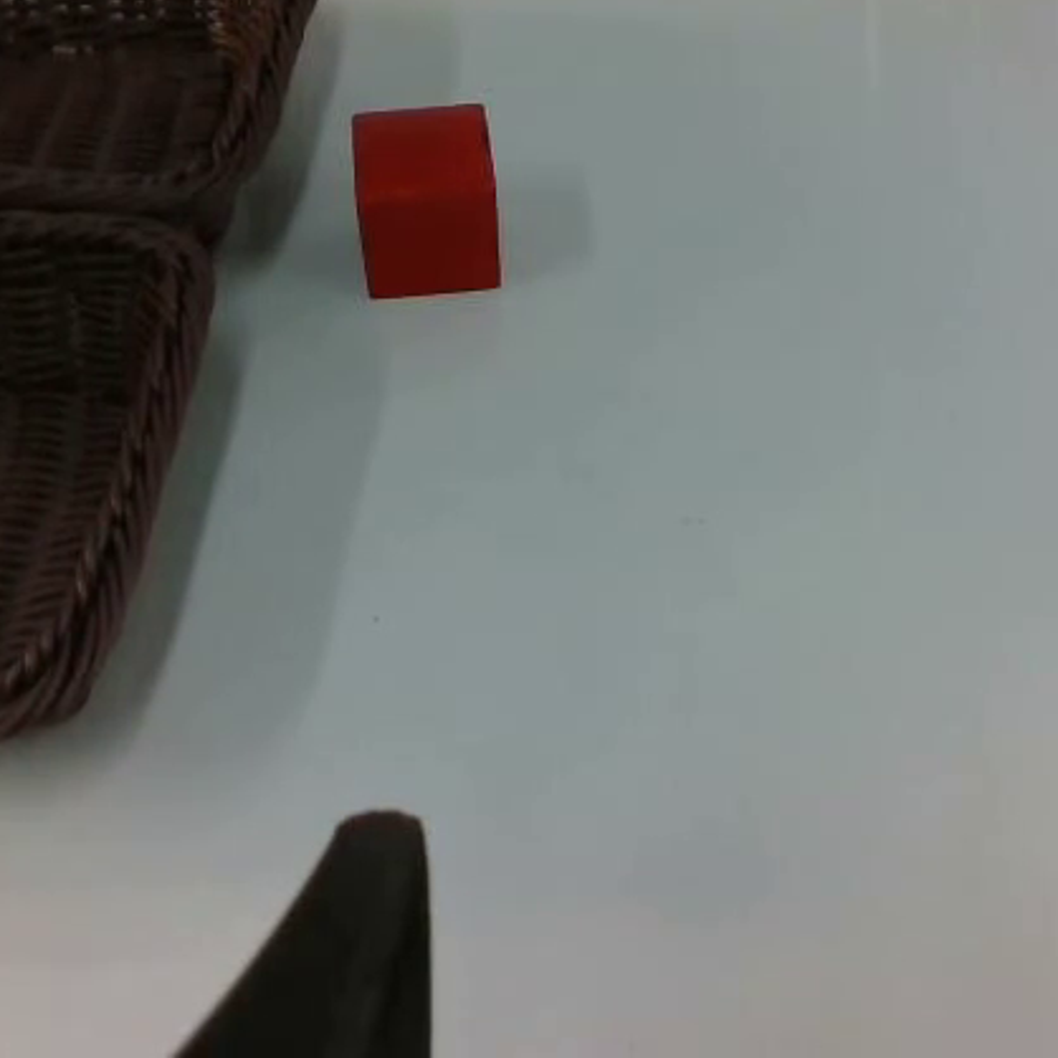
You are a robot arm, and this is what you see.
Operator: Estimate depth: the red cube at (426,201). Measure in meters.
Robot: 0.540 meters or so.
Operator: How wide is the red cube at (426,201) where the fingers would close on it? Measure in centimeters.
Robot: Somewhere near 4.9 centimeters.
